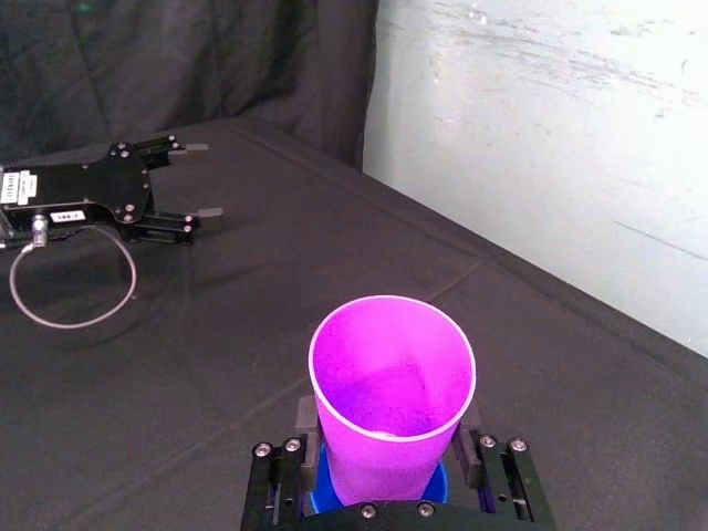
In this image, the depth of the spot at pixel (483,245) is roughly 0.502m.
In this image, the depth of the spot at pixel (163,21) is roughly 0.673m.
In this image, the depth of the spot at pixel (214,68) is roughly 0.750m.
In this image, the depth of the spot at pixel (459,356) is roughly 0.160m.
In this image, the depth of the spot at pixel (287,274) is roughly 0.452m.
In this image, the depth of the spot at pixel (566,39) is roughly 0.606m.
The distance of the spot at pixel (493,93) from the spot at pixel (483,245) is about 0.361m.
From the lens, the spot at pixel (493,93) is about 0.728m away.
